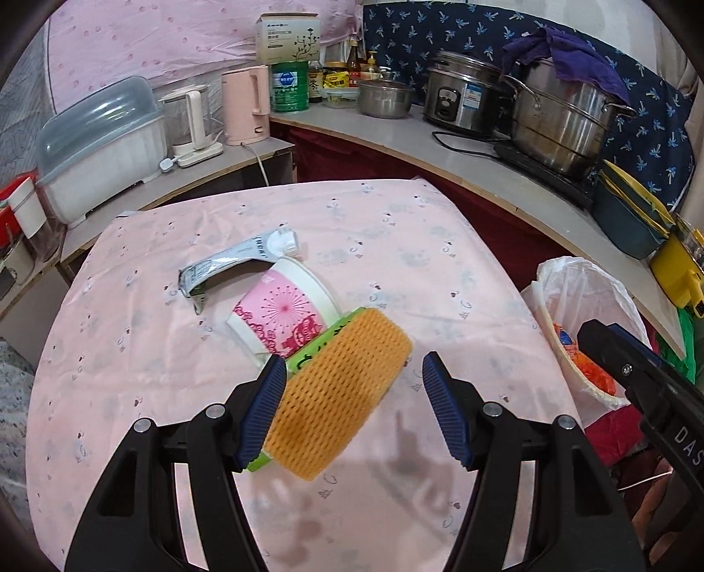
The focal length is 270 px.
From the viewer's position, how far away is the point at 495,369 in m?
0.23

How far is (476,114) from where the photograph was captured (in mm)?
615

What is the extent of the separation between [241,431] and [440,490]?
173mm

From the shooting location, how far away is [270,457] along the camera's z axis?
0.16 metres

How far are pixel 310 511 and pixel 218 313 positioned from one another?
8.15 inches

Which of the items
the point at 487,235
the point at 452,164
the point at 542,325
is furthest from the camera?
the point at 487,235

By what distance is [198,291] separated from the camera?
10.13 inches

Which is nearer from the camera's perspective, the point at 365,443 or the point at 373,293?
the point at 365,443

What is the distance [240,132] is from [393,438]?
826mm

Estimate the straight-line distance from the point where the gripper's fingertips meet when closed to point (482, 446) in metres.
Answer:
0.08

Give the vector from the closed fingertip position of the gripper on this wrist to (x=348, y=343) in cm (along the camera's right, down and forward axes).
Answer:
(-0.3, 0.8, 6.6)

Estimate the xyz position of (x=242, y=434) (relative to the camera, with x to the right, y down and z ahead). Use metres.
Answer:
(-0.033, 0.044, 0.067)

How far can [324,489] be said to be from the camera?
156mm

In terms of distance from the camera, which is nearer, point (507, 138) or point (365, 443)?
point (365, 443)

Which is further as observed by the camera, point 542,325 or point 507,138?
point 507,138

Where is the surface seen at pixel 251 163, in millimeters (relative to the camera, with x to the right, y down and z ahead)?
(-261, -315, 612)

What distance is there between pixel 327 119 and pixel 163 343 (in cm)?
71.5

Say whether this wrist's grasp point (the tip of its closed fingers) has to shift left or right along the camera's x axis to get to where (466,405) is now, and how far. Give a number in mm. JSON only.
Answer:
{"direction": "right", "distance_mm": 38}

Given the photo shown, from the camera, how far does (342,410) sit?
173 millimetres

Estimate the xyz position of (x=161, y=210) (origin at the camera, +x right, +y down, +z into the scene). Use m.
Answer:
(-0.355, -0.138, 0.398)

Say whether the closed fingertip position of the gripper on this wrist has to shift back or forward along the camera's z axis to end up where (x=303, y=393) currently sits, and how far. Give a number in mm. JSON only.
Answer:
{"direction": "forward", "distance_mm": 42}

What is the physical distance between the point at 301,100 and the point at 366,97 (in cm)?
22.0

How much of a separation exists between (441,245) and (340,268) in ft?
0.46

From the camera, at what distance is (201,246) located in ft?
1.08

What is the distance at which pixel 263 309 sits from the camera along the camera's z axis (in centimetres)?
21.9

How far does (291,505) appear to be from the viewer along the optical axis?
14.4 cm

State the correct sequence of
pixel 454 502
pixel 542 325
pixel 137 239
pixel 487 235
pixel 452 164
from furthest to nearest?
pixel 487 235 > pixel 452 164 > pixel 137 239 > pixel 542 325 > pixel 454 502
